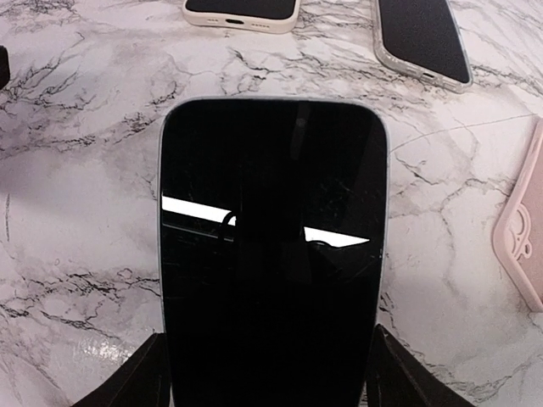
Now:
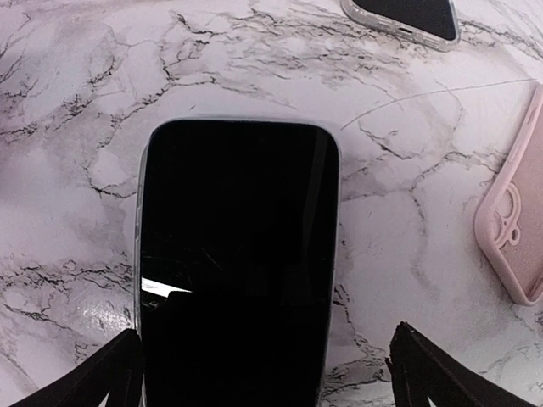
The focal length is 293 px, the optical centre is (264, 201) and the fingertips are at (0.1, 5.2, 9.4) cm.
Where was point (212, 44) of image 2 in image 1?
[268, 80]
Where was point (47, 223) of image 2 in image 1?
[102, 231]
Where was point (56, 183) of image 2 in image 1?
[115, 193]
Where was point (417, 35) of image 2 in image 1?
[437, 79]
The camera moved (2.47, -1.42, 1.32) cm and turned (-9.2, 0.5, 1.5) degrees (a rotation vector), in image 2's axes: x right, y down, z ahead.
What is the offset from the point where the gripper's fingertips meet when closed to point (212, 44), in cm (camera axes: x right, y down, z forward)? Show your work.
Match in image 1: (268, 80)
Lens distortion: too large to triangulate
Estimated depth ≈ 12.8 cm
Right of the camera ≈ -2.5 cm
Down from the camera ≈ -7.7 cm
From the fingertips = (right, down, depth) - fingertips = (-2.5, -7.7, 12.8) - (0.1, 5.2, 9.4) = (-2.6, -12.9, 3.4) cm
Between the fingers? no
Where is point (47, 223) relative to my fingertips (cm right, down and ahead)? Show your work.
Match in image 1: (102, 231)
Lens distortion: too large to triangulate
Estimated depth ≈ 11.3 cm
Right of the camera ≈ -10.4 cm
Down from the camera ≈ 1.1 cm
From the fingertips = (right, down, depth) - fingertips = (-10.4, 1.1, 11.3) - (0.1, 5.2, 9.4) = (-10.5, -4.1, 1.9) cm
Between the fingers? no
